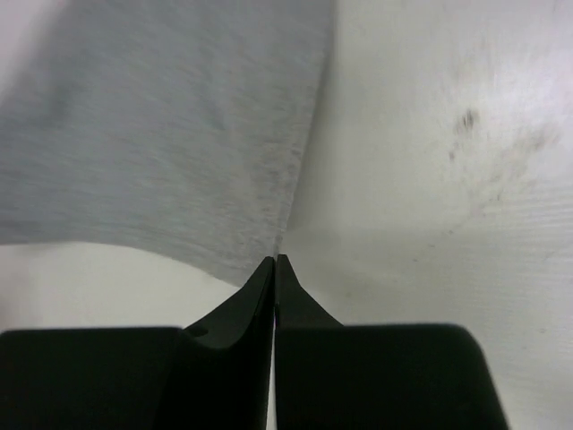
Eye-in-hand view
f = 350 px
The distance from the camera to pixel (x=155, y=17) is 9.4 inches.
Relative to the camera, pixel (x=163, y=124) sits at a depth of 9.7 inches.
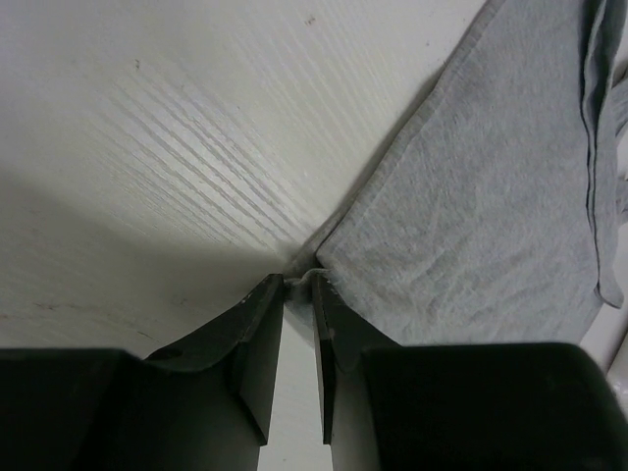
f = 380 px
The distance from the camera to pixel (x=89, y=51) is 3.8 inches.
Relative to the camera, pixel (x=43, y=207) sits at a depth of 3.9 inches.
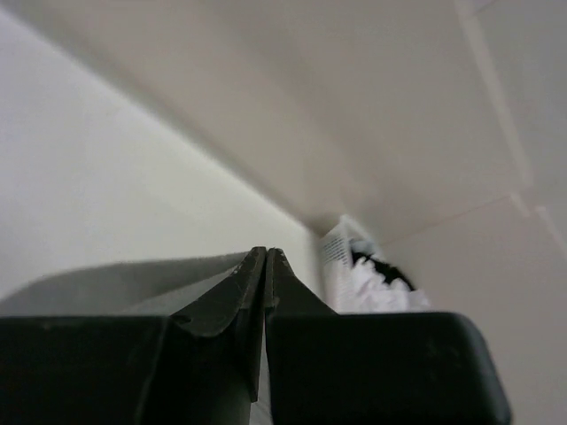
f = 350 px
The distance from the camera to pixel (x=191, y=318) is 2.9 inches.
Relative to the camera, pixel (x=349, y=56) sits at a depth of 24.0 inches.
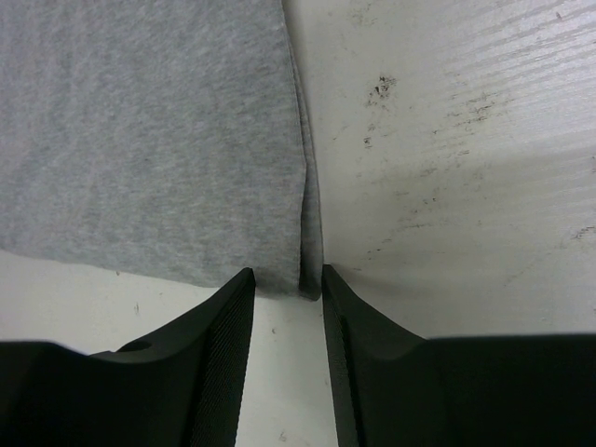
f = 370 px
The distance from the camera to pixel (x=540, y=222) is 4.3 inches.
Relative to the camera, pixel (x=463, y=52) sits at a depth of 4.3 inches.
